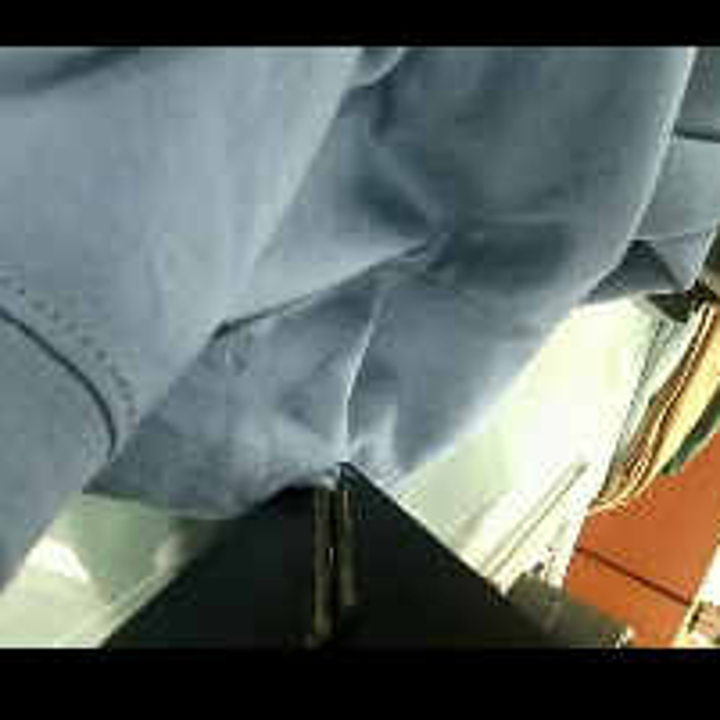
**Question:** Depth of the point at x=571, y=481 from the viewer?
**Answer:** Approx. 64.6 centimetres

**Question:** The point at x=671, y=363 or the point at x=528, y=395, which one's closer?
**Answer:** The point at x=528, y=395

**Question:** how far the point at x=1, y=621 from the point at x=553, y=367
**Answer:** Approx. 35.2 centimetres

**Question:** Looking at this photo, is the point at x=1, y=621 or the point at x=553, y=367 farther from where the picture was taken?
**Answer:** The point at x=553, y=367

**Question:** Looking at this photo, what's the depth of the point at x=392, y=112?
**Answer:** Approx. 17.8 centimetres

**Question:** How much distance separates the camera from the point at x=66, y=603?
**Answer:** Approx. 20.0 centimetres

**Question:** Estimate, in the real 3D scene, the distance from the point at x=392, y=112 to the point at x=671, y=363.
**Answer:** Approx. 60.1 centimetres

